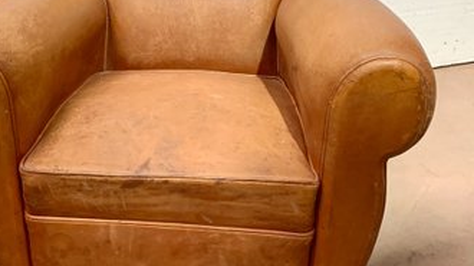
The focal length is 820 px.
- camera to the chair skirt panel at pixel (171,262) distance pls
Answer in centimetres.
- 147.2 cm
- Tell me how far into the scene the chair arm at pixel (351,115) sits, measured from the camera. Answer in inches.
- 52.2 in
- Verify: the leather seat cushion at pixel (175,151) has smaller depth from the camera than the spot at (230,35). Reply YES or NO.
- YES
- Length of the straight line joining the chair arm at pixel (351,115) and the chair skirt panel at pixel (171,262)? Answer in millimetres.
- 426 mm
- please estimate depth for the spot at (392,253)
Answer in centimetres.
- 175.0 cm
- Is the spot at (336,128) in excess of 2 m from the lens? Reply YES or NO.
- NO
